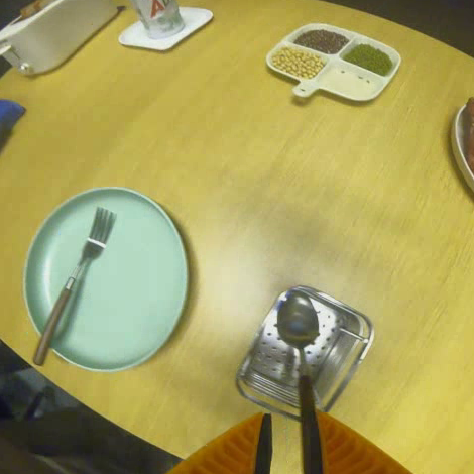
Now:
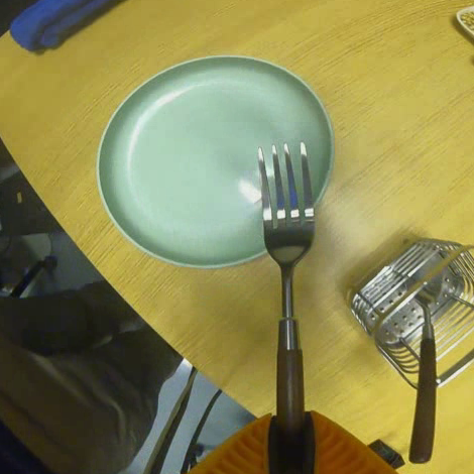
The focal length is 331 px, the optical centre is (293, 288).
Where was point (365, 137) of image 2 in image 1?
[214, 218]
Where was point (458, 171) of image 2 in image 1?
[307, 214]
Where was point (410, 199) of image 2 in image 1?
[272, 256]
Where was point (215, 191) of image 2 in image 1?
[117, 302]
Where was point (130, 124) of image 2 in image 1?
[40, 265]
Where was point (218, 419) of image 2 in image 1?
out of view
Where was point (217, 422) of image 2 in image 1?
out of view
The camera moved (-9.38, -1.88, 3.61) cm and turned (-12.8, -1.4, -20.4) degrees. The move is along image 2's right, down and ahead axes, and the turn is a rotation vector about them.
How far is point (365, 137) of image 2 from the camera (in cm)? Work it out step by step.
Match in image 1: (214, 218)
Lens distortion: too large to triangulate
Estimated depth ≈ 26.8 cm
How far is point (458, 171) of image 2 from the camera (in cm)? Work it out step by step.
Match in image 1: (307, 214)
Lens distortion: too large to triangulate
Estimated depth ≈ 27.3 cm
